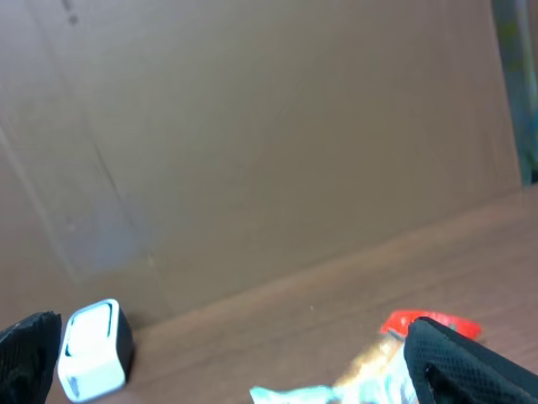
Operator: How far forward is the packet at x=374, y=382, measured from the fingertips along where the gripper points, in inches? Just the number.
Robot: 5.4
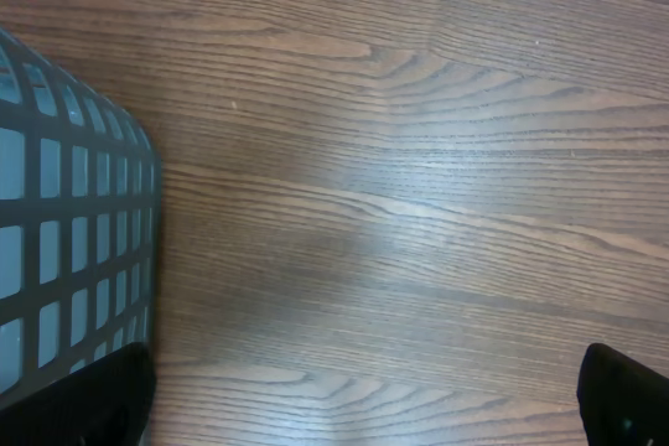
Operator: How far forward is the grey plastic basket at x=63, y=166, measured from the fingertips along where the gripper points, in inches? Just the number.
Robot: 4.0
